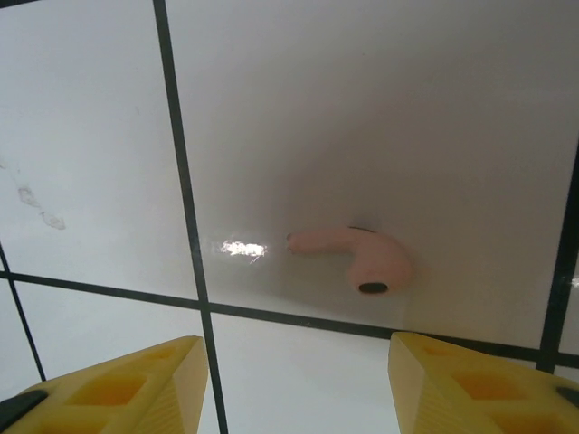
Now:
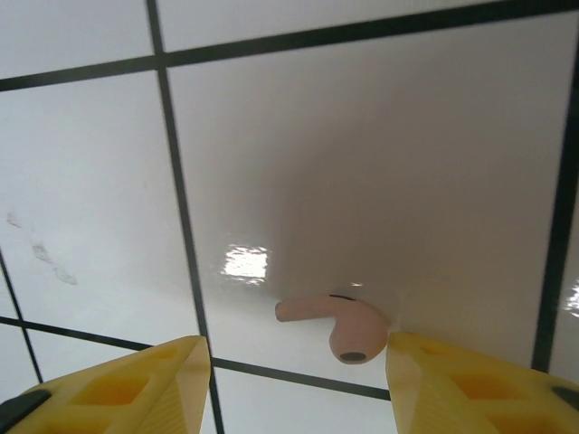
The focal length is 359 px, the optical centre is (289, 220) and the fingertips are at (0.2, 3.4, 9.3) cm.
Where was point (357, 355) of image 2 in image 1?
[378, 287]
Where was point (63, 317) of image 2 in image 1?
[52, 266]
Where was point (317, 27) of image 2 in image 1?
out of view
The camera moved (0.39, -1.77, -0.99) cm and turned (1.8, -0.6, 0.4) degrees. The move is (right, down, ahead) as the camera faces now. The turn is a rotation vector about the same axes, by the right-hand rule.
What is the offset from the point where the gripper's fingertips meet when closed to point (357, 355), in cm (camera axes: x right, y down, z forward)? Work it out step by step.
Same point in image 1: (378, 287)
Lens distortion: small
With the camera's turn undone = (378, 287) rotated by (-1.8, 0.6, -0.4) degrees = (383, 298)
Disparity in y = 298 - 355 = -57 px
Pixels from centre = 298 - 220 = 78 px
Depth = (focal length * move down - pixels from centre * move ahead) / disparity = (359 * (-1.77) - 78 * (-0.99)) / (-57) = (-635.43 - (-77.22)) / (-57) = -558.21 / (-57) = 9.8 cm
Right of the camera = (x - centre x) * depth / focal length = (357 - 289) * 9.8 / 359 = 1.9 cm
Down from the camera = (y - centre y) * depth / focal length = (355 - 220) * 9.8 / 359 = 3.7 cm
Offset = (right, down, depth) - fingertips = (1.9, 3.7, 9.8) - (0.2, 3.4, 9.3) = (1.7, 0.3, 0.5) cm
Would the fingertips close on that exact spot? yes
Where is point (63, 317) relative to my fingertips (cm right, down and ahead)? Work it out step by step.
Same point in image 1: (52, 266)
Lens distortion: small
With the camera's turn undone = (52, 266) rotated by (-1.8, 0.6, -0.4) degrees = (57, 279)
Disparity in y = 279 - 317 = -38 px
Pixels from centre = 279 - 220 = 59 px
Depth = (focal length * move down - pixels from centre * move ahead) / disparity = (359 * (-1.77) - 59 * (-0.99)) / (-38) = (-635.43 - (-58.41)) / (-38) = -577.02 / (-38) = 15.2 cm
Right of the camera: about -9.7 cm
Down from the camera: about 4.2 cm
Offset = (right, down, depth) - fingertips = (-9.7, 4.2, 15.2) - (0.2, 3.4, 9.3) = (-9.9, 0.8, 5.9) cm
Would the fingertips close on that exact spot? no
